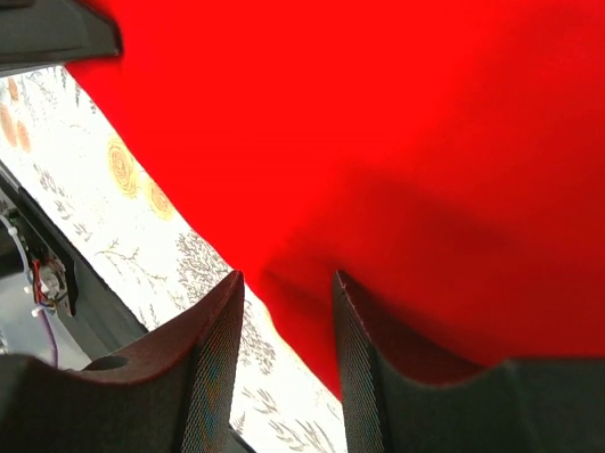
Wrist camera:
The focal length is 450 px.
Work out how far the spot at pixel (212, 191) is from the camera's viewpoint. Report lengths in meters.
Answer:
Approx. 0.18 m
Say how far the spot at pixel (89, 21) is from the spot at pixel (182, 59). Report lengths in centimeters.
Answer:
Approx. 6 cm
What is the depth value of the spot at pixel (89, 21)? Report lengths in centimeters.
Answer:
Approx. 19 cm
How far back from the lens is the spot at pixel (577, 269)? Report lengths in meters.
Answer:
Approx. 0.10 m
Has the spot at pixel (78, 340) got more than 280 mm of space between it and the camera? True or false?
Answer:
True
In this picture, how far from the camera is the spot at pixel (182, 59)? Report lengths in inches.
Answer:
Approx. 7 in
